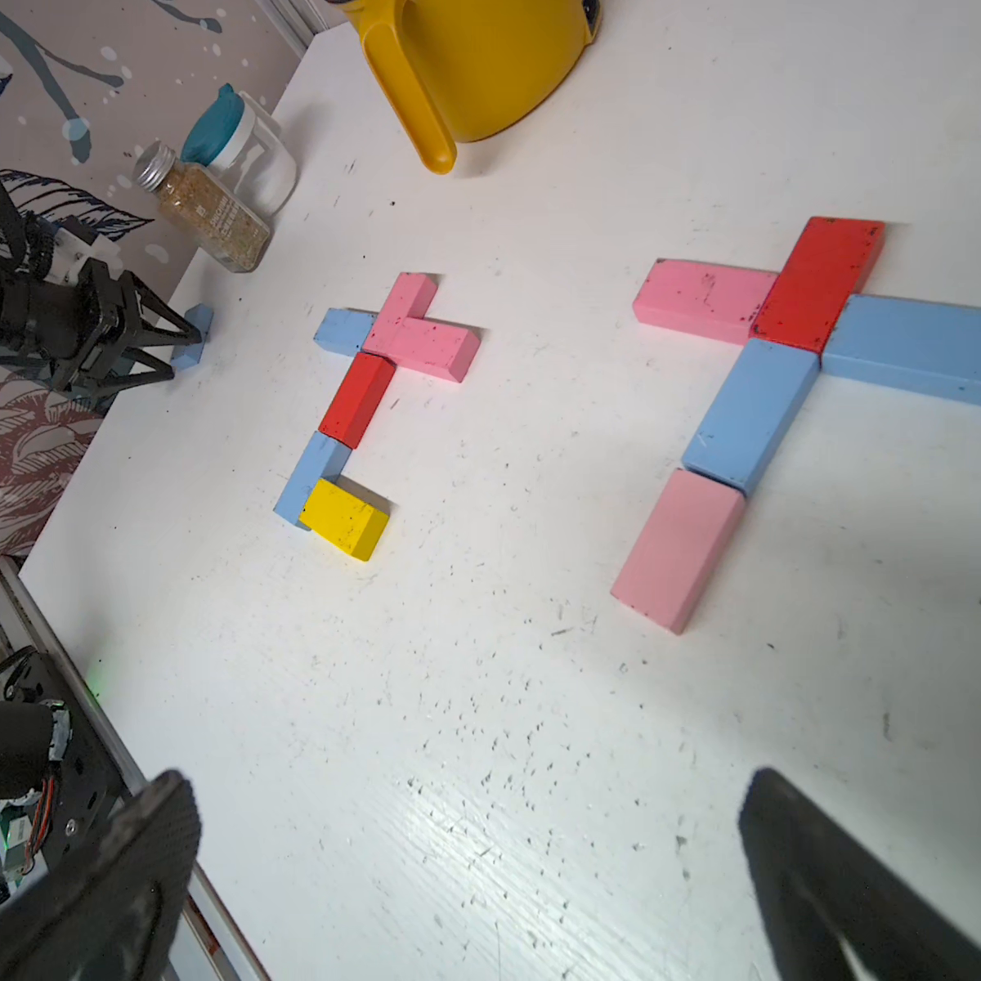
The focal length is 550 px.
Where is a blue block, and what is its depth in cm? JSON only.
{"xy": [954, 352], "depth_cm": 20.0}
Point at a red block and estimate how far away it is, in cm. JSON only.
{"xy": [828, 267], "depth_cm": 23.6}
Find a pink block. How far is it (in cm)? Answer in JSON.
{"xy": [697, 512], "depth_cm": 22.8}
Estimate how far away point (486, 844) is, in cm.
24.2
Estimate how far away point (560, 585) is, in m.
0.266
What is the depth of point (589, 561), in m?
0.262
